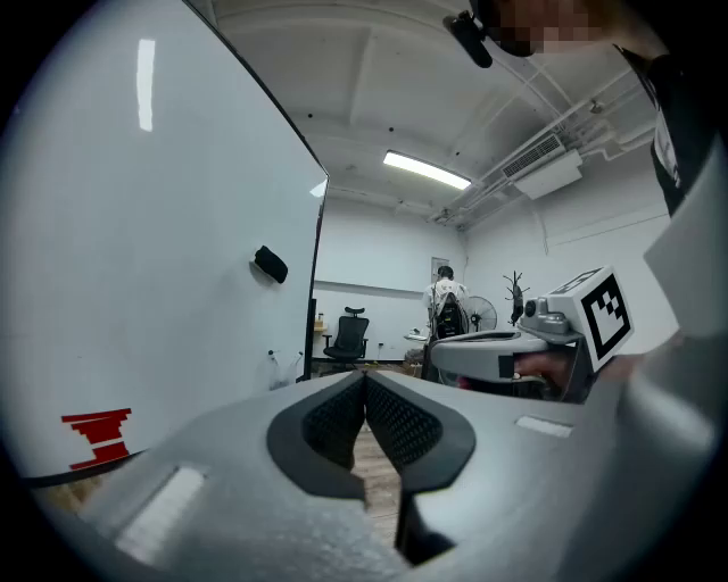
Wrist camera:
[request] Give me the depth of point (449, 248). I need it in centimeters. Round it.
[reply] 348 cm
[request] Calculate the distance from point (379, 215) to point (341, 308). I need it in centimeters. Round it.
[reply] 194 cm
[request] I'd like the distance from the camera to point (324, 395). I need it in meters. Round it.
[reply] 0.07 m
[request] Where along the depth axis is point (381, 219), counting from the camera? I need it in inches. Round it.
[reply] 126 in
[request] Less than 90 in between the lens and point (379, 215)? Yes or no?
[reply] no
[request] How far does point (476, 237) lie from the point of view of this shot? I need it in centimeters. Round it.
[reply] 327 cm
